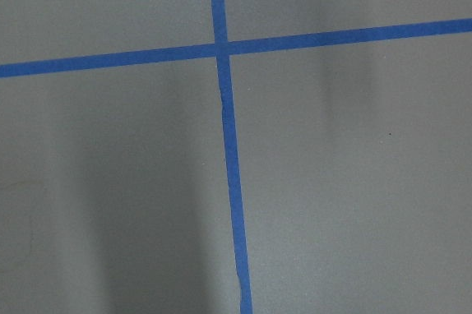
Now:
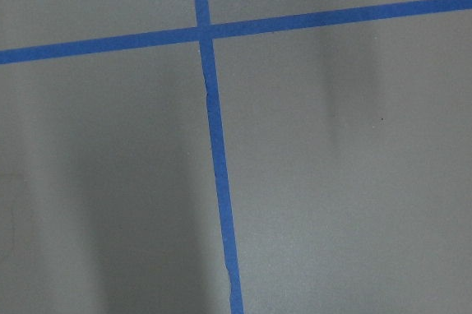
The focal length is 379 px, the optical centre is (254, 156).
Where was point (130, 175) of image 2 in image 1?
[146, 184]
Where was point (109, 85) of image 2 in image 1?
[129, 97]
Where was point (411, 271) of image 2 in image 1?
[416, 280]
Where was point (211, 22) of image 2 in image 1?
[228, 39]
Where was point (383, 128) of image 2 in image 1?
[390, 142]
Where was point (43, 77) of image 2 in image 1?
[65, 88]
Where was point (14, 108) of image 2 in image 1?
[36, 117]
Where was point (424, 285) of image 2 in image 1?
[428, 294]
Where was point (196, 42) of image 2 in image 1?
[214, 58]
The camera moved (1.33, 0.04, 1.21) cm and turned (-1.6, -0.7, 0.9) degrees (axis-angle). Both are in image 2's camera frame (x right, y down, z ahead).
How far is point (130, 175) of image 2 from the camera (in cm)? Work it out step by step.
In image 1: (146, 184)
Lens distortion: small
With the camera's turn undone = (146, 184) rotated by (1.6, 0.7, -0.9) degrees = (152, 175)
Disparity in x = 152 - 130 = 22 px
Pixels from centre = 152 - 254 = -102 px
Depth = (focal length · move right - pixels from centre · move ahead) / disparity = (379 · 1.33 - (-102) · 1.21) / 22 = (504.07 - (-123.42)) / 22 = 627.49 / 22 = 28.5 cm
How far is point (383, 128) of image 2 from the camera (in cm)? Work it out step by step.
In image 1: (390, 142)
Lens distortion: small
With the camera's turn undone = (390, 142) rotated by (1.6, 0.7, -0.9) degrees = (395, 129)
Disparity in x = 395 - 383 = 12 px
Pixels from centre = 395 - 254 = 141 px
Depth = (focal length · move right - pixels from centre · move ahead) / disparity = (379 · 1.33 - 141 · 1.21) / 12 = (504.07 - 170.61) / 12 = 333.46 / 12 = 27.8 cm
